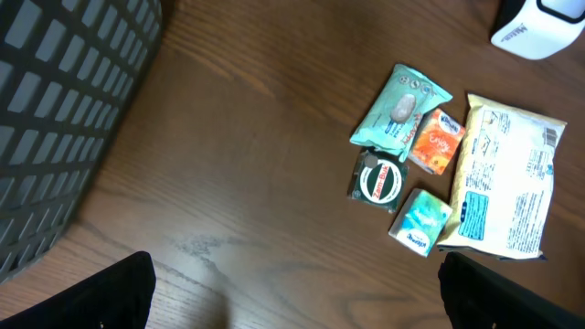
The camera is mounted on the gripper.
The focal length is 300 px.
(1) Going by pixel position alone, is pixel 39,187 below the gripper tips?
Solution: no
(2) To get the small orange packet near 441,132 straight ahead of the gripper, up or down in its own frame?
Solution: down
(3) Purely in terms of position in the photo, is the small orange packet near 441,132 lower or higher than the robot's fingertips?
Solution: higher
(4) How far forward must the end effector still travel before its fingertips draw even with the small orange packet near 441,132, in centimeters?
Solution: 29.2 cm
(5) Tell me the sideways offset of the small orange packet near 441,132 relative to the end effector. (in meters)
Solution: 0.190 m to the right
